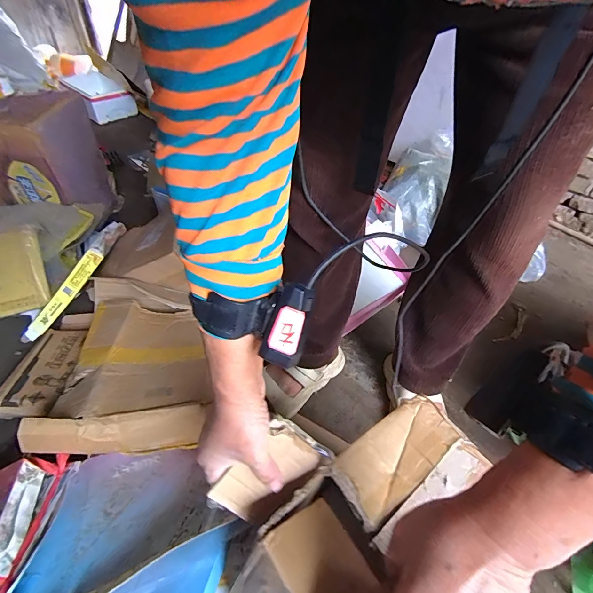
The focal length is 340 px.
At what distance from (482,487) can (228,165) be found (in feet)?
0.914

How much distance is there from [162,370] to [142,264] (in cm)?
27.1

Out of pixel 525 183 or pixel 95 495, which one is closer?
pixel 525 183

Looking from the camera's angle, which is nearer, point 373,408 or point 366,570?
point 366,570

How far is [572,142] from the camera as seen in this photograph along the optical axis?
14.66 inches

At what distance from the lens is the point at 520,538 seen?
0.205m

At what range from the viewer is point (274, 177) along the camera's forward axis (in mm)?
243

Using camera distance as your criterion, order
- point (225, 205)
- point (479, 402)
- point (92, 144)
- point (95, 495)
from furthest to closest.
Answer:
point (92, 144), point (479, 402), point (95, 495), point (225, 205)

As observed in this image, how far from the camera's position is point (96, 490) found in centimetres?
51.4

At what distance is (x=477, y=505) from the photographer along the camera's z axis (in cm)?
22.3

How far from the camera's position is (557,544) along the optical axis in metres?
0.199

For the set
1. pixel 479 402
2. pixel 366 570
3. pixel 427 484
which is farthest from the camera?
pixel 479 402

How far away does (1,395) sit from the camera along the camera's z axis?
0.637m

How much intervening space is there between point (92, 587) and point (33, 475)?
0.209 metres

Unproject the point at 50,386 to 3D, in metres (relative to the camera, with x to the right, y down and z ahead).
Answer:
(-0.484, 0.178, 0.661)

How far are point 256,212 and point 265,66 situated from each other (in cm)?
9.0

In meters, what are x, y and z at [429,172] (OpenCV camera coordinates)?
(0.417, -0.390, 1.052)

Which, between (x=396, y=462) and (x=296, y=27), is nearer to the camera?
(x=296, y=27)

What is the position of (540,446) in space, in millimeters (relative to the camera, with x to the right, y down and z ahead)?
(151, 93, 208)

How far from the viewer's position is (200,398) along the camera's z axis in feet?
1.812

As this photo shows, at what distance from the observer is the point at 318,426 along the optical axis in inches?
26.78

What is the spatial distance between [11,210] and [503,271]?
45.41 inches

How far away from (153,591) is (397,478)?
0.311 m
